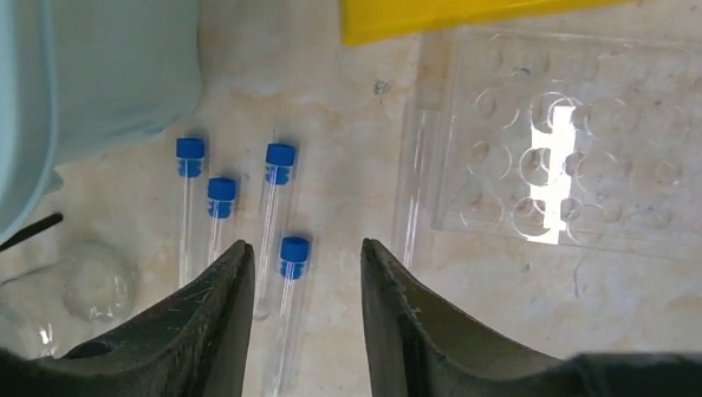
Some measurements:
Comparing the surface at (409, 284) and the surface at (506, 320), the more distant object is the surface at (506, 320).
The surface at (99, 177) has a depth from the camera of 25 centimetres.
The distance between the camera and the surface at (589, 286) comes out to 23 centimetres.
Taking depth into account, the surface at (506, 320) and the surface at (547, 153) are 8 centimetres apart.
